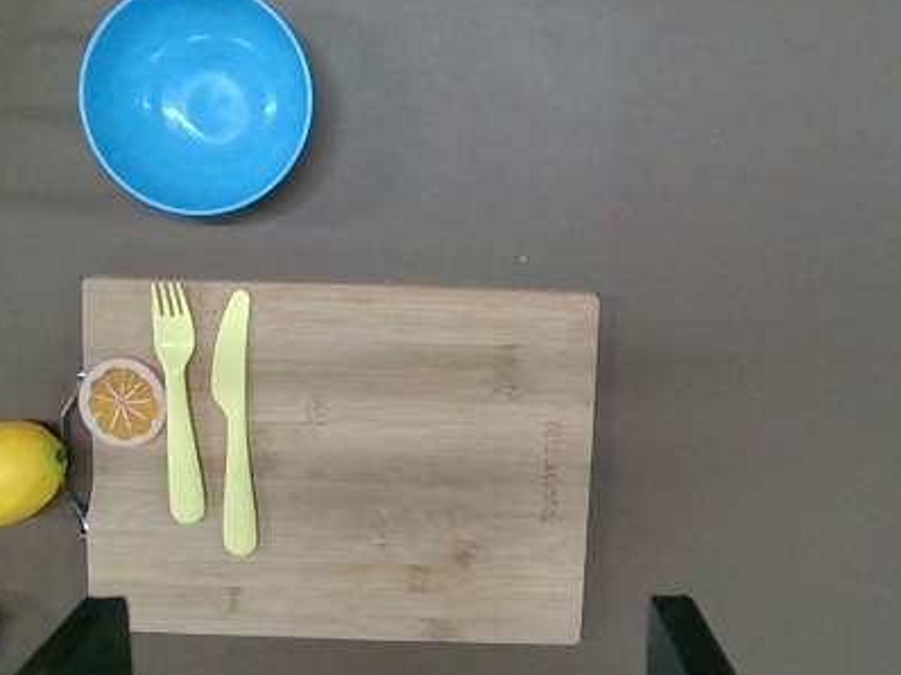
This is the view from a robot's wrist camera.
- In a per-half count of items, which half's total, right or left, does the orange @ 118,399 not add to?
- right
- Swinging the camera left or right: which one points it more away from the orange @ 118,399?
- right
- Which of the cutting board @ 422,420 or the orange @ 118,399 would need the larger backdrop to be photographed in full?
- the cutting board
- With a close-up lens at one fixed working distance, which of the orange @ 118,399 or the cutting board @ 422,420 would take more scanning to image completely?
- the cutting board
